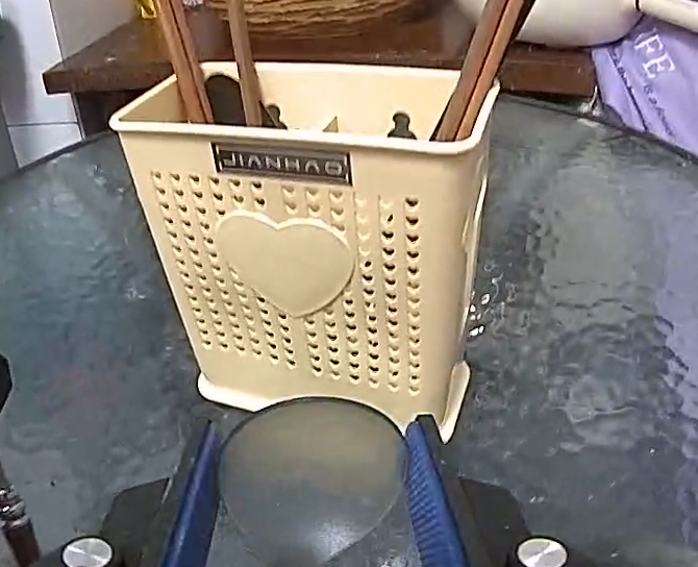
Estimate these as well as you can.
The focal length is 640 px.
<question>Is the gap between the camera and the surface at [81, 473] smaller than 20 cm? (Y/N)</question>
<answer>N</answer>
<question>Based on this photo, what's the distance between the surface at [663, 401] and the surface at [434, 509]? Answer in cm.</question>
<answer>25.8 cm</answer>
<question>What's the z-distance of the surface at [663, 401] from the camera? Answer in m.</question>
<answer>0.308 m</answer>
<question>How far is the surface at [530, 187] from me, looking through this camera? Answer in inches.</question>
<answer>19.4 in</answer>
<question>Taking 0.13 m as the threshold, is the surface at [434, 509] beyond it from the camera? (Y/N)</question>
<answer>N</answer>
